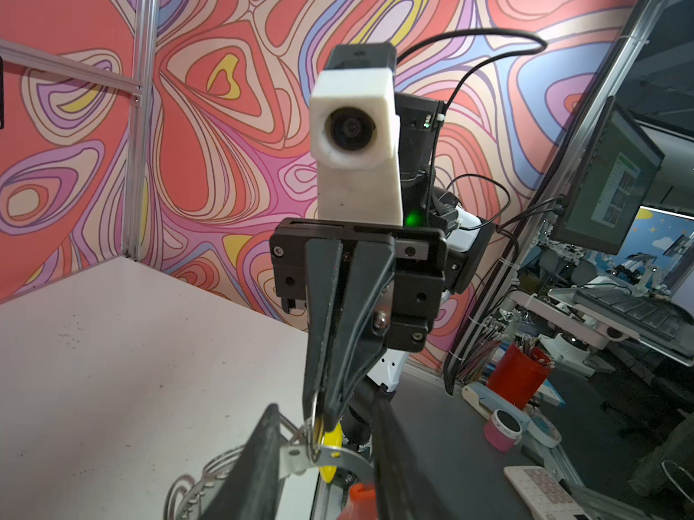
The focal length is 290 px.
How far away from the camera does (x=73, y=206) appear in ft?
2.195

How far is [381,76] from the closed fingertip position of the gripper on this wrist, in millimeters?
120

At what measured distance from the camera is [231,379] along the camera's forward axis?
59.6 cm

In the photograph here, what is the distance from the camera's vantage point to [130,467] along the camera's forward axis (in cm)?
40.4

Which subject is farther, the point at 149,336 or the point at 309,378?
the point at 149,336

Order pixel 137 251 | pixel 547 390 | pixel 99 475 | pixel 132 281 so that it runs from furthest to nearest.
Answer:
pixel 547 390, pixel 137 251, pixel 132 281, pixel 99 475

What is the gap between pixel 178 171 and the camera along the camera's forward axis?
789 millimetres

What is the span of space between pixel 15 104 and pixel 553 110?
1.075m

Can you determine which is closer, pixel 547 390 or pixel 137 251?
pixel 137 251

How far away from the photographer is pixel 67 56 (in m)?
0.547

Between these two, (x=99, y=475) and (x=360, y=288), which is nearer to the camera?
(x=360, y=288)

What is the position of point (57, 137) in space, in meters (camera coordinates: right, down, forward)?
(-0.636, -0.251, 0.584)

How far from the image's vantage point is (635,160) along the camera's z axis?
625 mm

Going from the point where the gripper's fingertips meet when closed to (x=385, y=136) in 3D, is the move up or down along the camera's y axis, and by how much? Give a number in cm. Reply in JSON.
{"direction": "up", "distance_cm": 9.9}

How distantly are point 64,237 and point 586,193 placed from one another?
113.7 centimetres

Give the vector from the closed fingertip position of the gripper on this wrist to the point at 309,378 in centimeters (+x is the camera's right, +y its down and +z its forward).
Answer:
(-0.6, -0.7, 1.6)

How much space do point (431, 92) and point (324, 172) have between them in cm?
62.5

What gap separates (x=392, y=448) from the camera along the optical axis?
7.6 cm

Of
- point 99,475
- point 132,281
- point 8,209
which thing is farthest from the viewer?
point 132,281

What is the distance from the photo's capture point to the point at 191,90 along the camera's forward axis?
0.721 meters

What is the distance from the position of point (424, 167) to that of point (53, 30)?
0.768m

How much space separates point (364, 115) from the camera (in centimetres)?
12.1

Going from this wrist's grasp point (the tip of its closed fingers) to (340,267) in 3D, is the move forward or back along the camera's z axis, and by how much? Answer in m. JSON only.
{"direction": "forward", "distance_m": 0.067}

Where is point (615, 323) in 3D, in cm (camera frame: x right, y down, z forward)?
(40.0, 8.9, 47.2)

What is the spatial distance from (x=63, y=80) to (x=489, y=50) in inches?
35.20

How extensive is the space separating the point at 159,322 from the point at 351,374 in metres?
0.688

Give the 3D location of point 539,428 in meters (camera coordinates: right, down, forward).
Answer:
(0.479, 0.396, 0.778)
